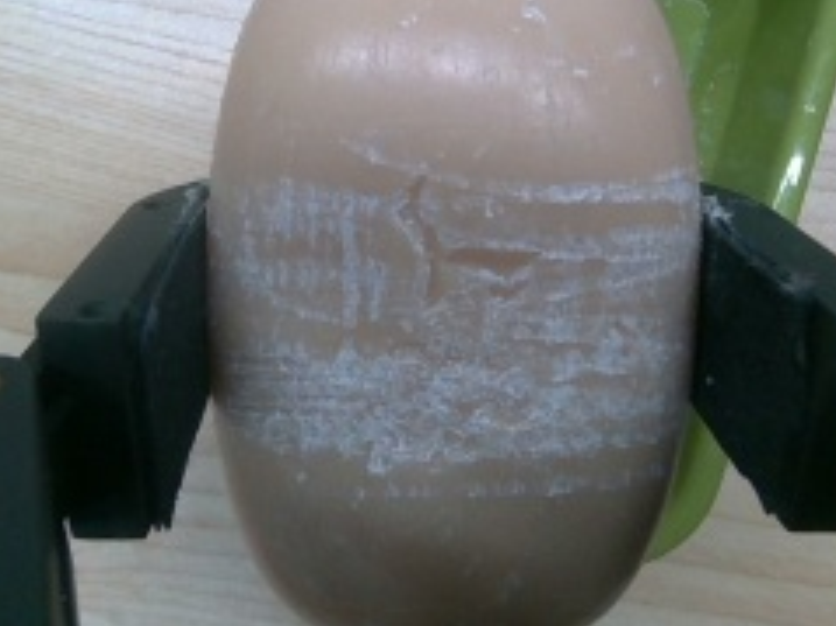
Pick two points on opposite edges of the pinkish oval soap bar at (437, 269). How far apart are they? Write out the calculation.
Actual size ~ 5.3 cm
Endpoints: (211, 269), (697, 269)
Size in the image = 697 - 211 = 486 px
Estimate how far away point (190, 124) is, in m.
0.169
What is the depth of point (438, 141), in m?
0.066
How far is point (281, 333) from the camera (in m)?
0.078
